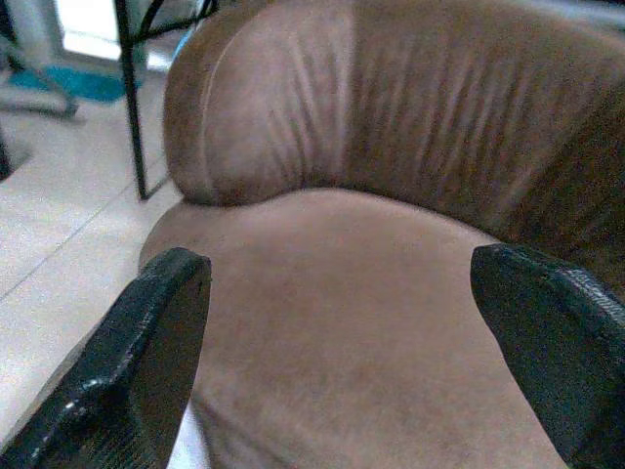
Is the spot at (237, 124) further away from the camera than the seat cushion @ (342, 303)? Yes.
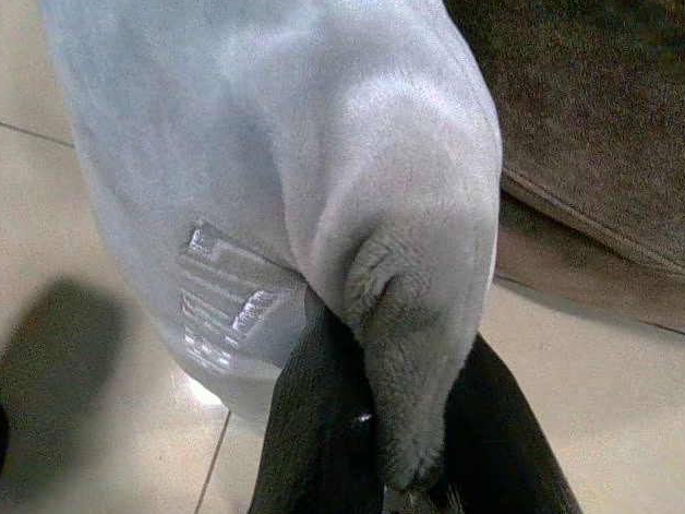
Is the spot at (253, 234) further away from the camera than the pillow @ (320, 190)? Yes.
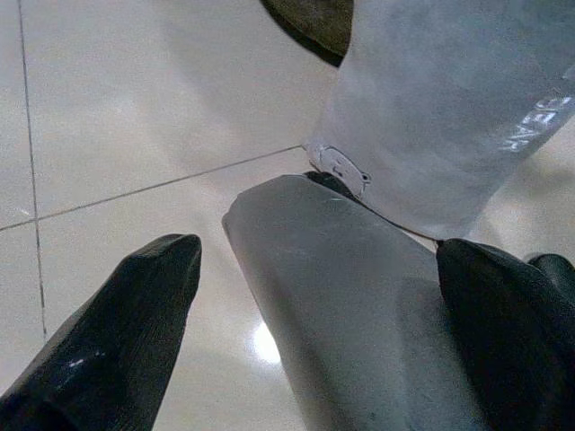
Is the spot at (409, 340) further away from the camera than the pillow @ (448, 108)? No.
